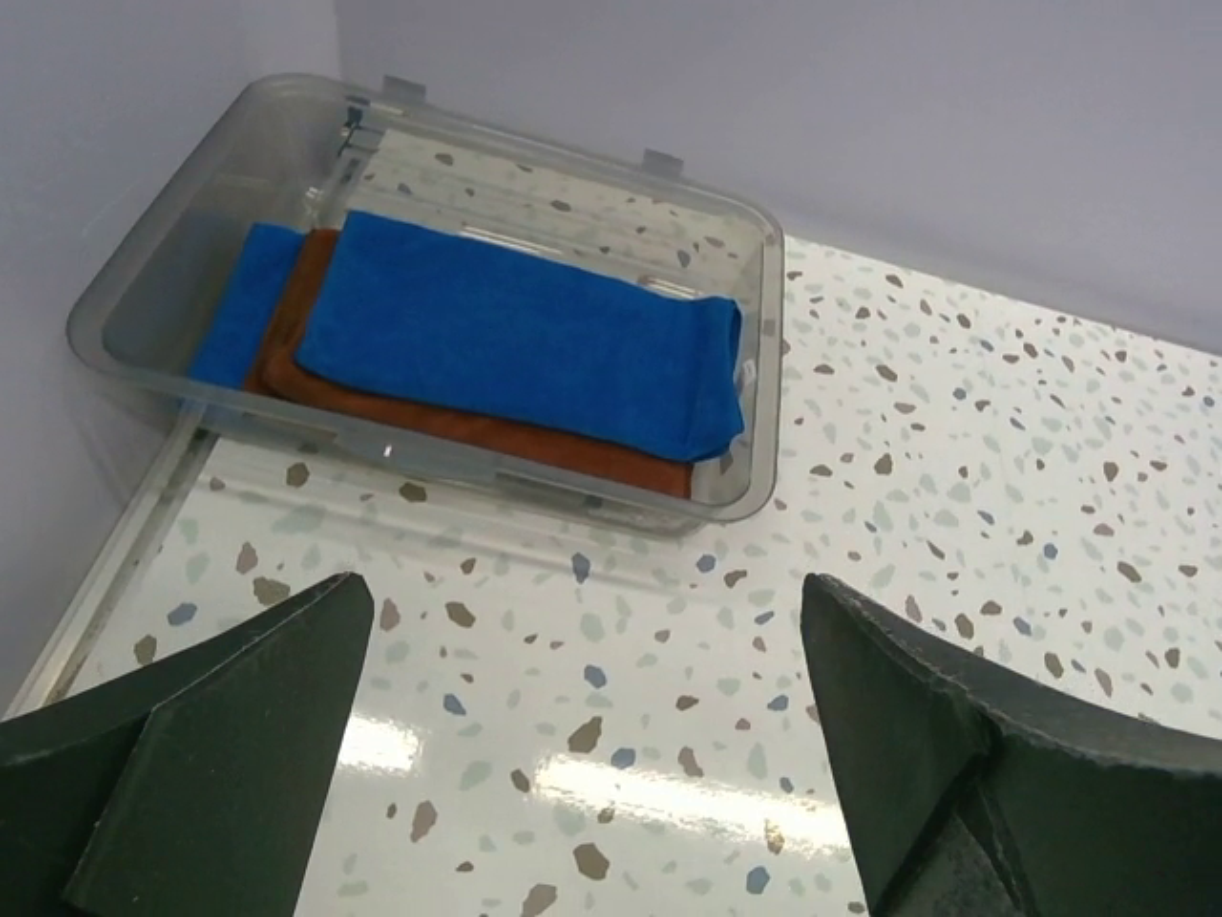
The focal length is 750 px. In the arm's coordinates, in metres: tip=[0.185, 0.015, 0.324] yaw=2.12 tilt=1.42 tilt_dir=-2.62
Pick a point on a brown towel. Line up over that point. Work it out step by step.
Brown towel: pixel (277, 377)
Where the gripper would land: (487, 815)
Gap right in the image ≈ -0.156 m
Gap up in the image ≈ 0.237 m
Image right, in the arm's axes = (cos(yaw), sin(yaw)) = (cos(2.12), sin(2.12)) = (-0.522, 0.853)
Image up, in the arm's axes = (-sin(yaw), cos(yaw)) = (-0.853, -0.522)
Move = gap right × image right + gap up × image up = -0.156 × (-0.522, 0.853) + 0.237 × (-0.853, -0.522) = (-0.121, -0.257) m
Goal = tip + move = (0.185, 0.015) + (-0.121, -0.257) = (0.064, -0.242) m
Distance to move = √((-0.121)² + (-0.257)²) = 0.284 m
Lined up to begin with (within 0.02 m)? 0.284 ≥ 0.02, so no
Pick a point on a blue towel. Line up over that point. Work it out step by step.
Blue towel: pixel (426, 316)
Where the gripper would land: (487, 815)
Gap right in the image ≈ -0.074 m
Gap up in the image ≈ 0.299 m
Image right, in the arm's axes = (cos(yaw), sin(yaw)) = (cos(2.12), sin(2.12)) = (-0.522, 0.853)
Image up, in the arm's axes = (-sin(yaw), cos(yaw)) = (-0.853, -0.522)
Move = gap right × image right + gap up × image up = -0.074 × (-0.522, 0.853) + 0.299 × (-0.853, -0.522) = (-0.216, -0.219) m
Goal = tip + move = (0.185, 0.015) + (-0.216, -0.219) = (-0.031, -0.204) m
Distance to move = √((-0.216)² + (-0.219)²) = 0.308 m
Lined up to begin with (within 0.02 m)? 0.308 ≥ 0.02, so no
